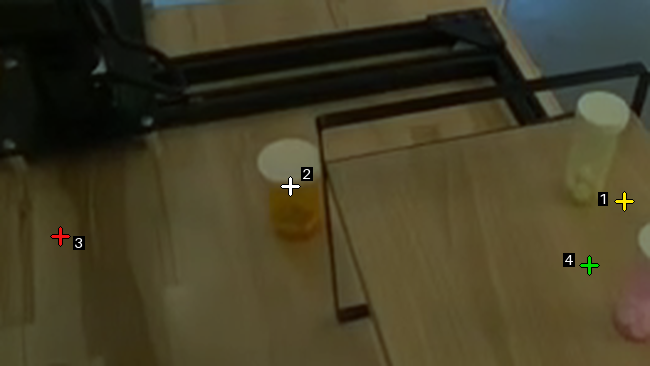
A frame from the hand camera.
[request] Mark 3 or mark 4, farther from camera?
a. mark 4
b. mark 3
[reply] b. mark 3
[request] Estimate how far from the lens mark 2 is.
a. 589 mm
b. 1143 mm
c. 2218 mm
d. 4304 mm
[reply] a. 589 mm
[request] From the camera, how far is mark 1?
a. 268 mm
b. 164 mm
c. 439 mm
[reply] c. 439 mm
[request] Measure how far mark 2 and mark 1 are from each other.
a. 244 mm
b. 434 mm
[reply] a. 244 mm
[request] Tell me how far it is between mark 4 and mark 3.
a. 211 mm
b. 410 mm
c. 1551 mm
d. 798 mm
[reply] b. 410 mm
